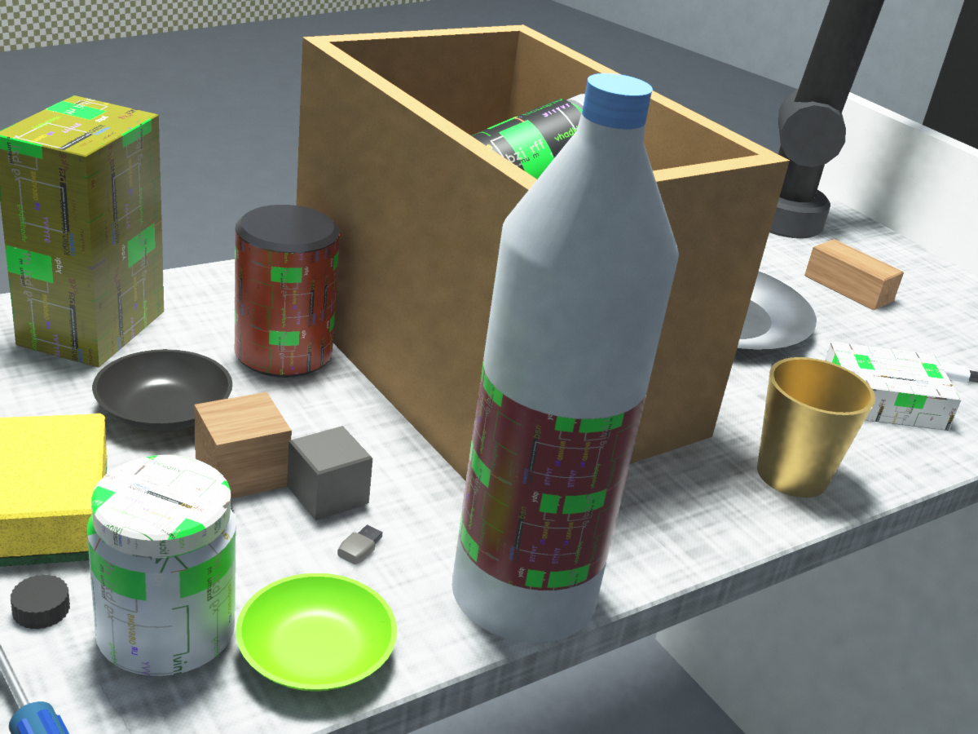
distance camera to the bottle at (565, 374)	55 centimeters.
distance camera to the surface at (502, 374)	57 centimeters.
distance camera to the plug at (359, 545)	68 centimeters.
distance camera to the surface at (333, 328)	86 centimeters.
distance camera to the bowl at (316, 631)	62 centimeters.
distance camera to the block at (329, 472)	69 centimeters.
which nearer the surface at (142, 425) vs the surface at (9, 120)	The surface at (142, 425).
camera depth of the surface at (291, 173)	312 centimeters.
